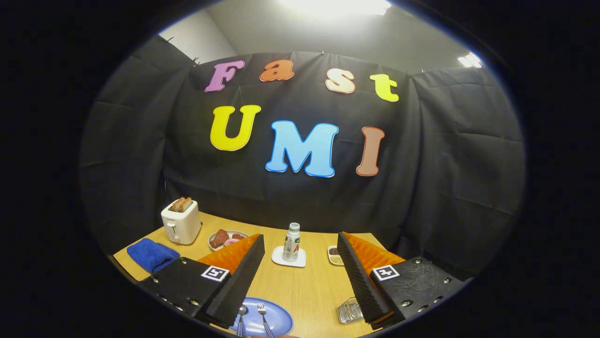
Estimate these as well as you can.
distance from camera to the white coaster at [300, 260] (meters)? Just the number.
0.533
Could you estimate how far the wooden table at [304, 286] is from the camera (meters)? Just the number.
0.379
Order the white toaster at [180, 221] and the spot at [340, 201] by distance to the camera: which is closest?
white toaster at [180, 221]
